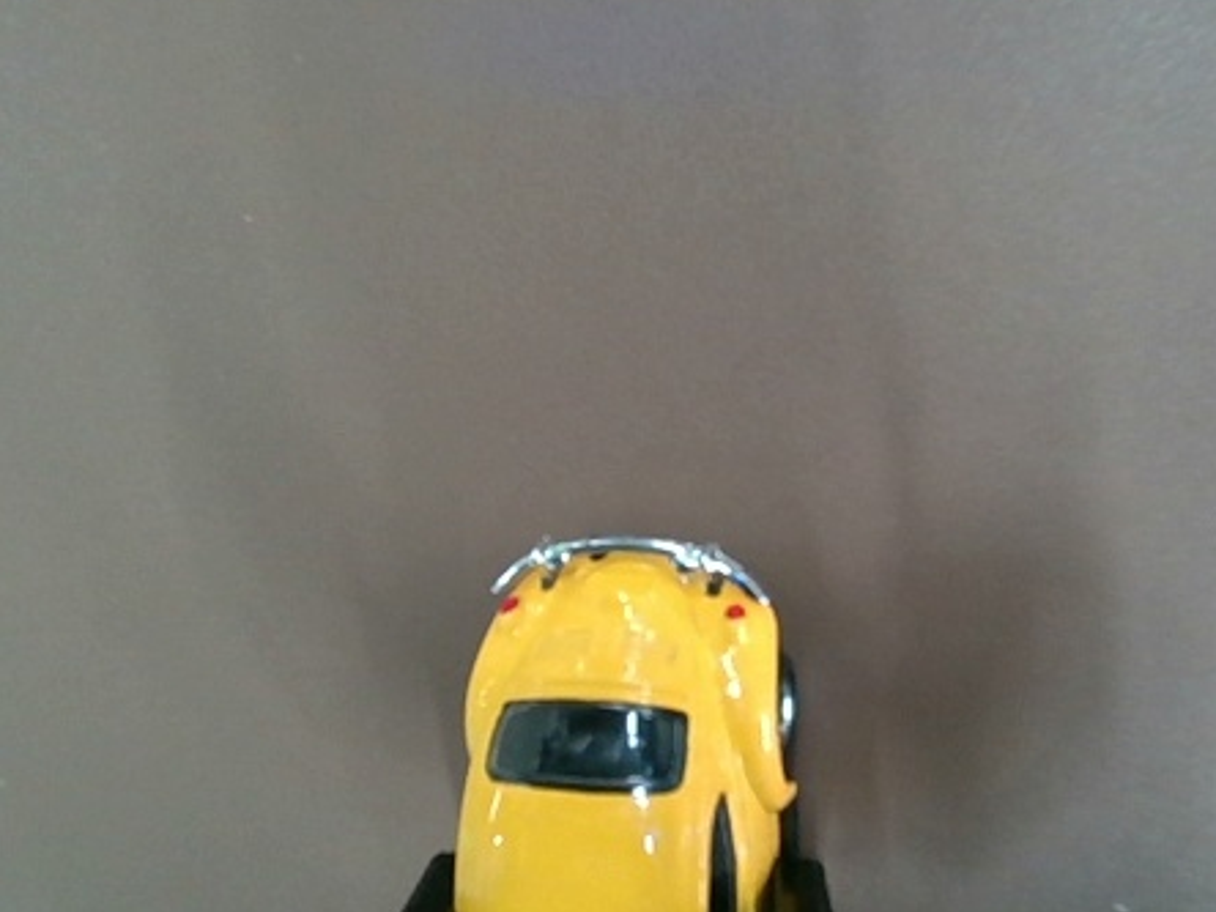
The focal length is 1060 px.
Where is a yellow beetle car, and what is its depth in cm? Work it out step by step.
Position in the image: (631, 705)
Edge pixels: (459, 858), (773, 866)
Span in the image = sqrt((773 - 459)^2 + (866 - 858)^2) = 314 px
Physical span: about 4.2 cm
Depth = focal length * physical span / span in the image = 1060 * 4.2 / 314 = 14.2 cm
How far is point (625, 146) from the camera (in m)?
0.151
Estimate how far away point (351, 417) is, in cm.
16.9
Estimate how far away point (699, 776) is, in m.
0.135
